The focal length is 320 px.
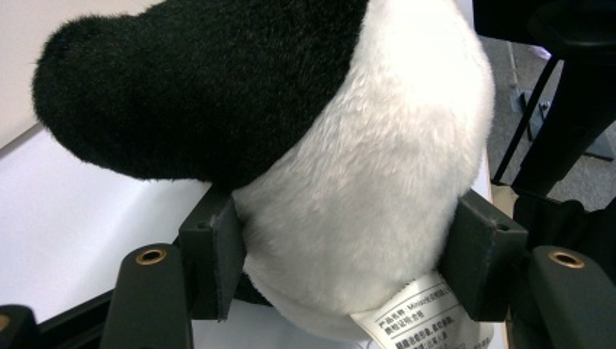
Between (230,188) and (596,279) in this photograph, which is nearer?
(596,279)

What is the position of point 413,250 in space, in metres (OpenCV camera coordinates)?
(0.027, 0.020, 0.082)

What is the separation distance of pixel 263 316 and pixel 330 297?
0.099m

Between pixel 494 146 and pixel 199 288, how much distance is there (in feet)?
4.395

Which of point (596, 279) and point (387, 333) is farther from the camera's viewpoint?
point (387, 333)

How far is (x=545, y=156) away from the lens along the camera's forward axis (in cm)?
46.3

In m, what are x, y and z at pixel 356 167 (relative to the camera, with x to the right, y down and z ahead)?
(0.011, -0.002, 0.072)

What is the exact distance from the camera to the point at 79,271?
0.583ft

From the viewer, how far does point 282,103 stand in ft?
0.281

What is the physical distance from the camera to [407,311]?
8.2 centimetres

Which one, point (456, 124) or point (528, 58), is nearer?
point (456, 124)

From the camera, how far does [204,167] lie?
0.076m

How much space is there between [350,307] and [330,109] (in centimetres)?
5.5

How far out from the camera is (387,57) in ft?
0.282

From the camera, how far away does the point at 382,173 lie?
0.240 ft

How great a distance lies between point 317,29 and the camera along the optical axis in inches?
3.26

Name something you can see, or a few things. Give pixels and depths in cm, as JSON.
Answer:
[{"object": "panda", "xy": [363, 146], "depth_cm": 7.1}]
